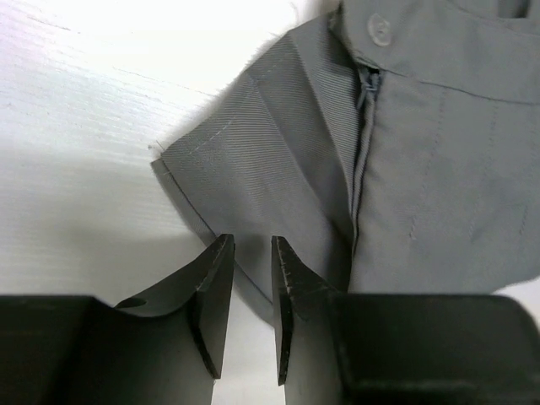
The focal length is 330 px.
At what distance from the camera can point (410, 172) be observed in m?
0.17

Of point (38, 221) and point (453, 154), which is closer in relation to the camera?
point (38, 221)

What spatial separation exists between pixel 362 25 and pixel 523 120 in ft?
0.43

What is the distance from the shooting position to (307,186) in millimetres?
174

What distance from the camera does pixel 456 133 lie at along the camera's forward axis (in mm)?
178

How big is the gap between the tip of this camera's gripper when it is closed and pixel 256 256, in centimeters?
2.6

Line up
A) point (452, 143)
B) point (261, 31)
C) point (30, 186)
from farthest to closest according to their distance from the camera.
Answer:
1. point (452, 143)
2. point (261, 31)
3. point (30, 186)

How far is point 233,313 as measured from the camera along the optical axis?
0.603ft

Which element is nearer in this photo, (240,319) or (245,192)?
(245,192)

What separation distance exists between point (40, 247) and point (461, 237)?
0.22 m

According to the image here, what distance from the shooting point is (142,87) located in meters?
0.14

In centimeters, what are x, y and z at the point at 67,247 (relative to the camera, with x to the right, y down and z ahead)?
(-8.6, 1.8, 14.4)

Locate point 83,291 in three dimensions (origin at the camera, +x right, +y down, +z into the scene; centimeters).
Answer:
(-8.3, 3.9, 15.0)

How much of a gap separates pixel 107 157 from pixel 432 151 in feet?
0.52

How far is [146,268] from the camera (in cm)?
16.0

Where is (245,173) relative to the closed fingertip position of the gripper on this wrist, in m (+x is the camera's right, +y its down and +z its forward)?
(-0.003, -0.032, 0.009)

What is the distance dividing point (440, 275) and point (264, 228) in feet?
0.36

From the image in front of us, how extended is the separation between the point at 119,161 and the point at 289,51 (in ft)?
0.30

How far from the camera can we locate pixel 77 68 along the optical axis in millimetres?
130

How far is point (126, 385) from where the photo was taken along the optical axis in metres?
0.05

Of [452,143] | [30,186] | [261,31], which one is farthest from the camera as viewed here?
[452,143]

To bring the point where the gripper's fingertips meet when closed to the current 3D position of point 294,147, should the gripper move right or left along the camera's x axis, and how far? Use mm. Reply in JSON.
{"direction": "right", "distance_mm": 21}

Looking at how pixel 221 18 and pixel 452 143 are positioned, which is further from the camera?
pixel 452 143

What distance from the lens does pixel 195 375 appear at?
0.08 m

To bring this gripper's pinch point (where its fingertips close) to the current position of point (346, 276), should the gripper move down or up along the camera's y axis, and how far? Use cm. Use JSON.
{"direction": "down", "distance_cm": 2.4}

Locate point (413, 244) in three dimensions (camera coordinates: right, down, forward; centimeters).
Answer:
(8.2, 2.1, 18.0)

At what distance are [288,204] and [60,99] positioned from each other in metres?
0.11
